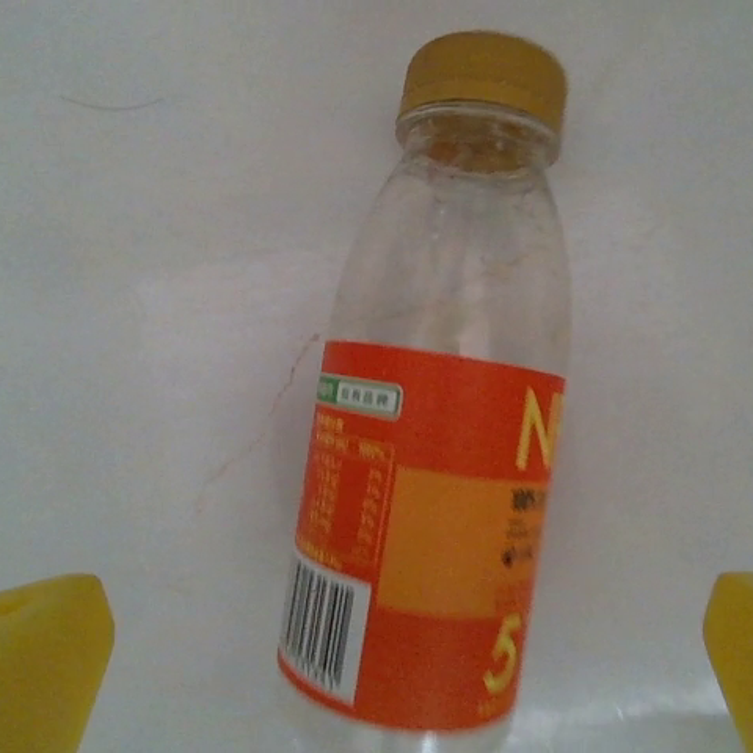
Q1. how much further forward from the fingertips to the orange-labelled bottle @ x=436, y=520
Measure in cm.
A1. 2.9

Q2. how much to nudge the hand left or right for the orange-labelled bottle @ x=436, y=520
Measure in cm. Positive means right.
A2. 0.6

